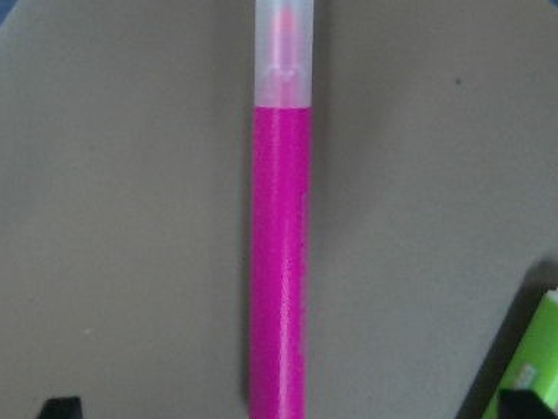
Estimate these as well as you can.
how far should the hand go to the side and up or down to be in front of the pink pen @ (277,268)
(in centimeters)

Just 0.1 centimeters left and 2.6 centimeters up.

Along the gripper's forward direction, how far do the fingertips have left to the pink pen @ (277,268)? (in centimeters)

2.8 centimeters along the approach axis.

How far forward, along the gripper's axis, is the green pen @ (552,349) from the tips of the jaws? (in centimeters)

Roughly 2.5 centimeters ahead of the tips.

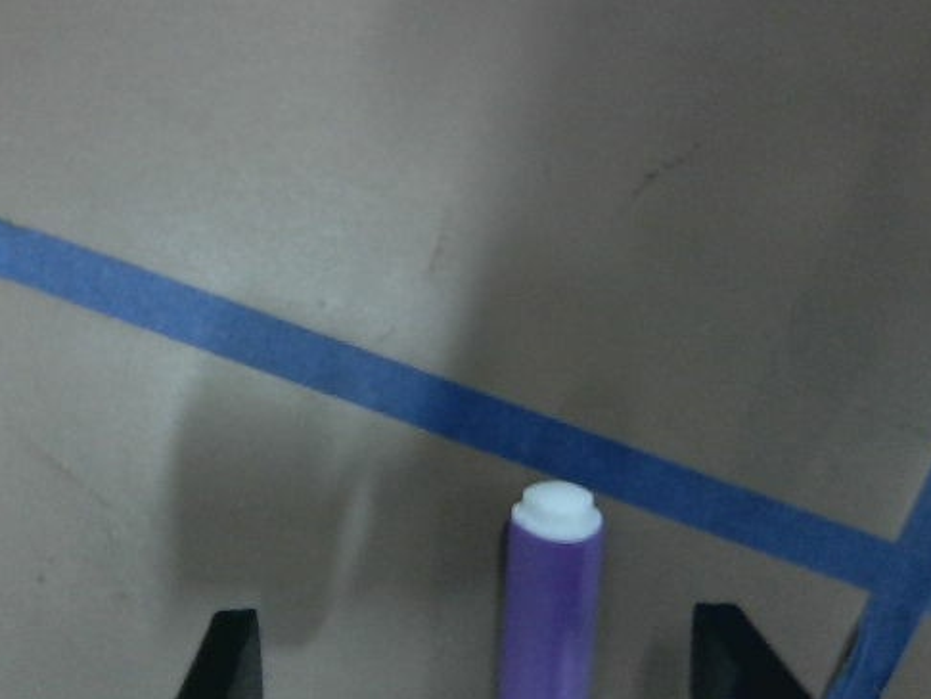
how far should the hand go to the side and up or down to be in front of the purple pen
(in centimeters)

Just 1.4 centimeters right and 0.0 centimeters down.

